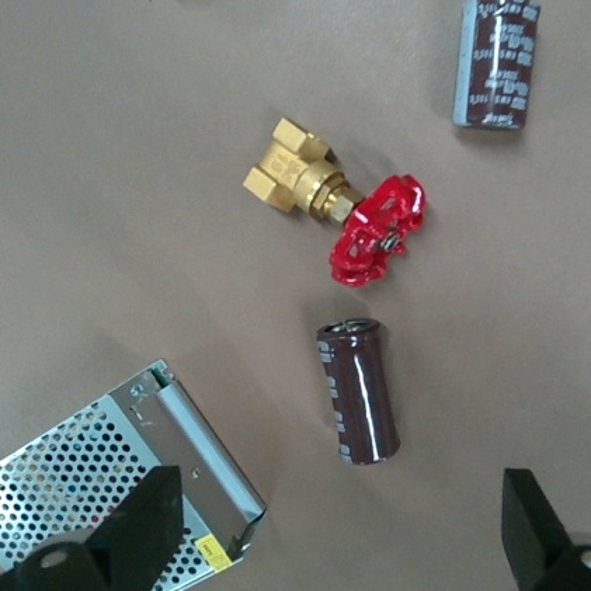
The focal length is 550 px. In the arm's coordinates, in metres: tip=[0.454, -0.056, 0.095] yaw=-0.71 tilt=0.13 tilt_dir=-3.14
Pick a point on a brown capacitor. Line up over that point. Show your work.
Brown capacitor: pixel (358, 390)
Where the gripper would land: (370, 403)
Error right in the image ≈ -0.004 m
Error up in the image ≈ 0.007 m
Image right, in the arm's axes = (cos(yaw), sin(yaw)) = (cos(-0.71), sin(-0.71)) = (0.758, -0.652)
Image up, in the arm's axes = (-sin(yaw), cos(yaw)) = (0.652, 0.758)
Move = error right × image right + error up × image up = -0.004 × (0.758, -0.652) + 0.007 × (0.652, 0.758) = (0.002, 0.008) m
Target = tip + move = (0.454, -0.056) + (0.002, 0.008) = (0.456, -0.048) m
Length of the move = √(0.002² + 0.008²) = 0.008 m
Lined up before the move (within 0.02 m)? 0.008 < 0.02, so yes
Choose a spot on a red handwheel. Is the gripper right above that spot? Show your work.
Red handwheel: pixel (378, 229)
Where the gripper would land: (370, 403)
Error right in the image ≈ 0.007 m
Error up in the image ≈ 0.077 m
Image right, in the arm's axes = (cos(yaw), sin(yaw)) = (cos(-0.71), sin(-0.71)) = (0.758, -0.652)
Image up, in the arm's axes = (-sin(yaw), cos(yaw)) = (0.652, 0.758)
Move = error right × image right + error up × image up = 0.007 × (0.758, -0.652) + 0.077 × (0.652, 0.758) = (0.056, 0.054) m
Target = tip + move = (0.454, -0.056) + (0.056, 0.054) = (0.510, -0.002) m
Length of the move = √(0.056² + 0.054²) = 0.078 m
Lined up (within 0.02 m)? 0.078 ≥ 0.02, so no
